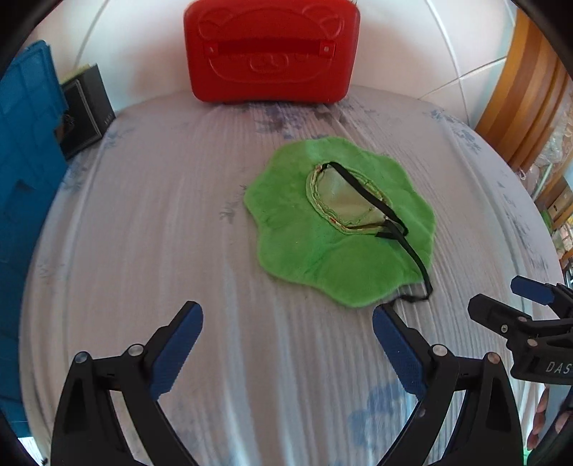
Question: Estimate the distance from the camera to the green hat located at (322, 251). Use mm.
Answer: 187

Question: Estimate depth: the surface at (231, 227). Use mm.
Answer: 209

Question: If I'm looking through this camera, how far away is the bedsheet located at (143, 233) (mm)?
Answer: 202

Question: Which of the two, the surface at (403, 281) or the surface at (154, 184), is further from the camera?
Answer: surface at (154, 184)

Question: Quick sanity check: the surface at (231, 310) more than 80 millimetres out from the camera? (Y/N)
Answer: Y.

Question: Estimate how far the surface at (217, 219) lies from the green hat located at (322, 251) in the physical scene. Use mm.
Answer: 107

